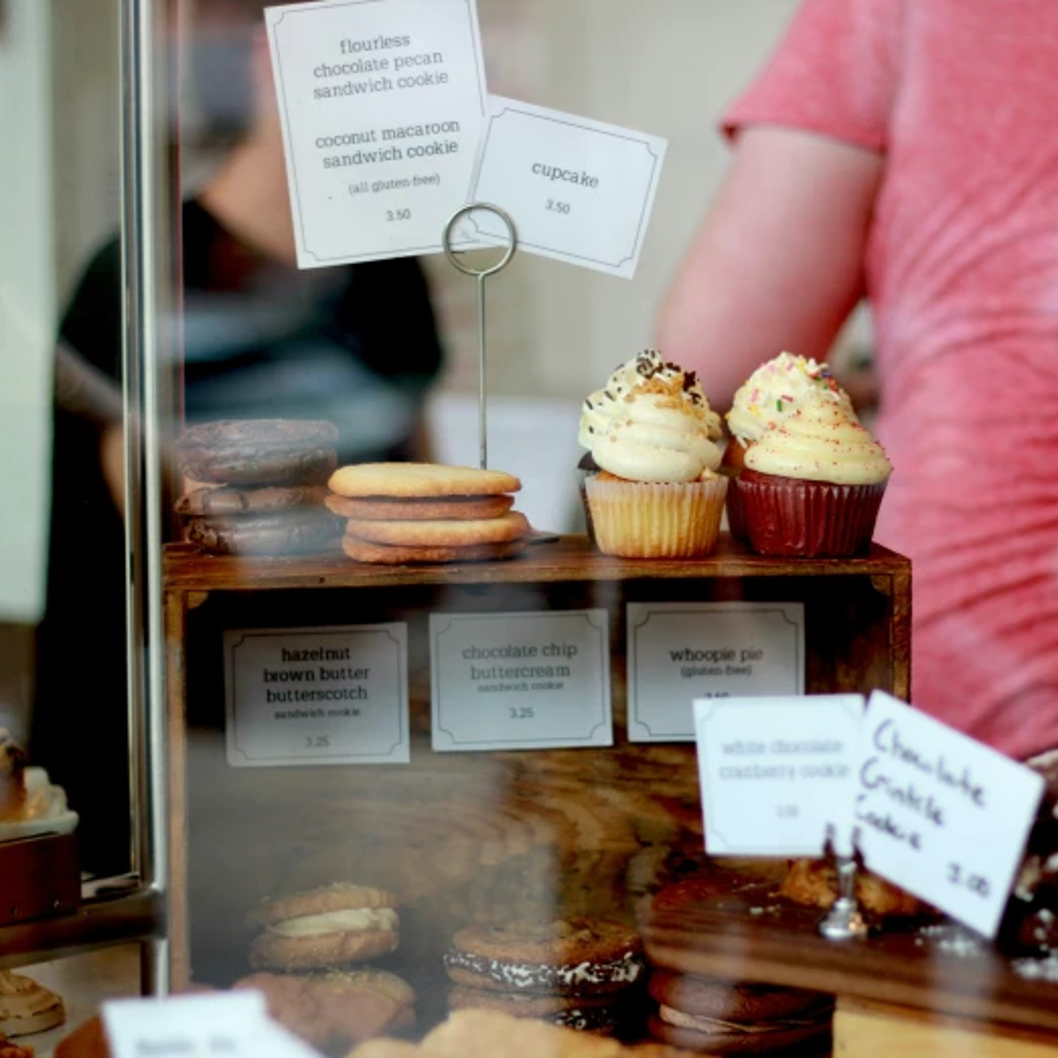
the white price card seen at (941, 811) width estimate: 10.2 centimeters
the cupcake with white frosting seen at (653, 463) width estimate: 6.3 centimeters
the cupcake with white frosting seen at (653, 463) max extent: 9.1 centimeters
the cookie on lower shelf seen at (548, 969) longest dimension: 8.8 centimeters
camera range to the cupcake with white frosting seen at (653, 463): 105.5 centimeters
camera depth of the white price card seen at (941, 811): 94.7 centimeters
